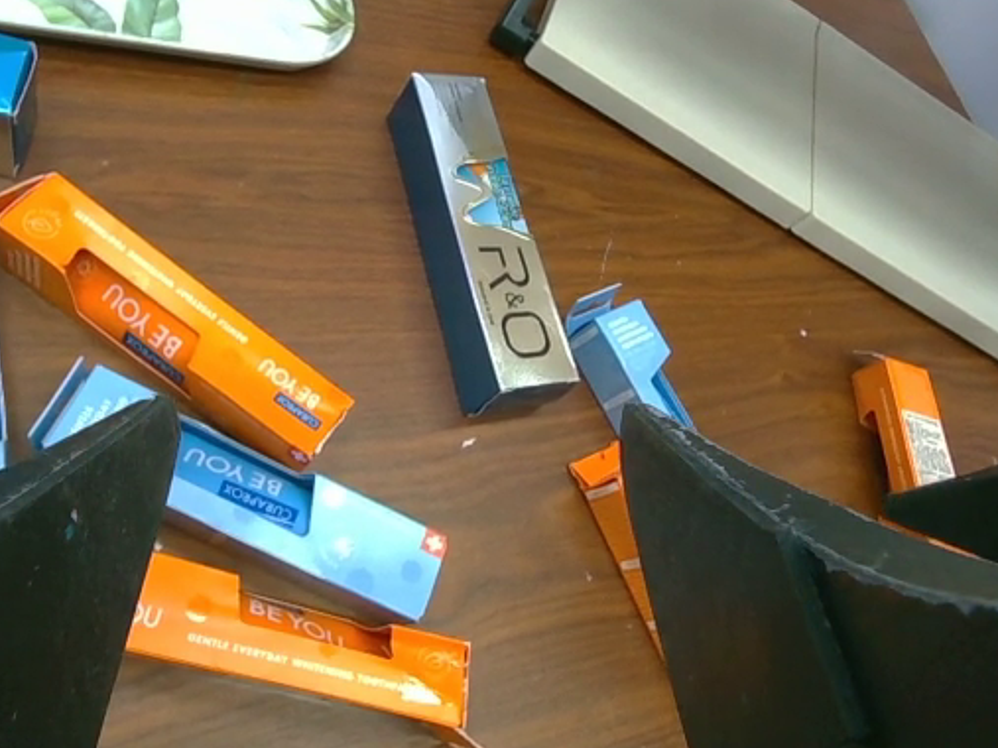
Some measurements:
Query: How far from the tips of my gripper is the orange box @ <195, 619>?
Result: 0.168 m
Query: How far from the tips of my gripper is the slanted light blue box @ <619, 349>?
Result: 0.279 m
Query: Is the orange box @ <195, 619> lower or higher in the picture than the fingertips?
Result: lower
